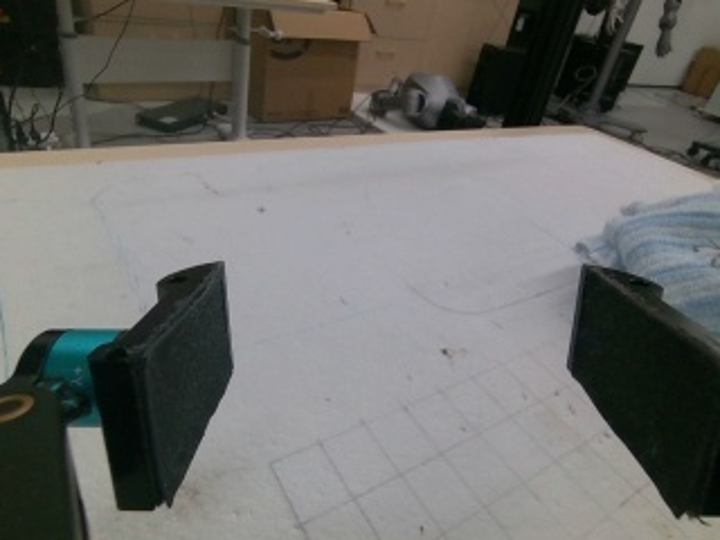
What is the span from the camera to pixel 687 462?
70mm

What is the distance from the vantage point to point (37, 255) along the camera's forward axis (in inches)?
9.47

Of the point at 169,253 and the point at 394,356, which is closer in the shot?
the point at 394,356

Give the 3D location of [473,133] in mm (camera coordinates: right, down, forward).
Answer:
(127, -152, 548)

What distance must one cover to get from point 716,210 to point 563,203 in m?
0.14

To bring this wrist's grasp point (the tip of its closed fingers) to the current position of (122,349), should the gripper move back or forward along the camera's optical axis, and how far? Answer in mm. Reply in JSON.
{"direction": "back", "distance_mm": 46}

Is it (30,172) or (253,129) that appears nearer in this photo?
(30,172)

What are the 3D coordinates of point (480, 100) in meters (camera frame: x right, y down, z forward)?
(0.723, -1.022, 2.940)

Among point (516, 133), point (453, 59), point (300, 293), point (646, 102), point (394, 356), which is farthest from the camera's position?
point (646, 102)

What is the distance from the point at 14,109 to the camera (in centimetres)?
175.8

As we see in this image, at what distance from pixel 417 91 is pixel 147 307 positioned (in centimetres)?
249.2

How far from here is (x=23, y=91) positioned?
1945 mm

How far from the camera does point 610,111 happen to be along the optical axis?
3.69 metres

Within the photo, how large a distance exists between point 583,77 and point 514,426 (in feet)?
12.60

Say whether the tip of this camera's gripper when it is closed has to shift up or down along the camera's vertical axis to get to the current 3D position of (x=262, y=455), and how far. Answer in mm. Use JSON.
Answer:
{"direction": "down", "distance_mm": 58}

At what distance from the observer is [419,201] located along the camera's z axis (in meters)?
0.37

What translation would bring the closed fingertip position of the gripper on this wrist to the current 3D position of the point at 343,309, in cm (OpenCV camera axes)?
(-1.7, 1.2, 13.3)

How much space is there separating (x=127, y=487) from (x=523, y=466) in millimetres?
156

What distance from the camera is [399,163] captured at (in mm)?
431

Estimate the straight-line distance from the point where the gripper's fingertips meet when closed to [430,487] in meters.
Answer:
0.09

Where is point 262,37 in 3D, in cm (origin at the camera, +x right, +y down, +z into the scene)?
(-43.1, -102.4, 213.4)

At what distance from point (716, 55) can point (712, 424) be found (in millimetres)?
5335

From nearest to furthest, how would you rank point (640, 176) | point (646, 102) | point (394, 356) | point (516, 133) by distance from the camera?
point (394, 356), point (640, 176), point (516, 133), point (646, 102)

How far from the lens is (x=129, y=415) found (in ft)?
0.22

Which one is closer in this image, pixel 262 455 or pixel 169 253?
pixel 262 455

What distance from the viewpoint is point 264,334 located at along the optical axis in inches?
8.71

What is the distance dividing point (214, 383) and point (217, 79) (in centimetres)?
195.7
